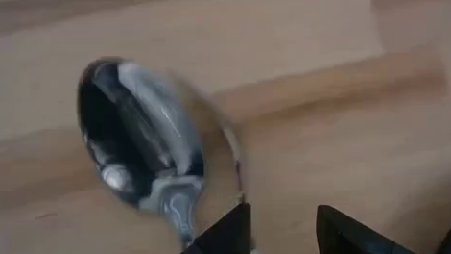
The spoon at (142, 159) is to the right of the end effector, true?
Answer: no
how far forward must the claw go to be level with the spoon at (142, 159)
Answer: about 1.5 cm
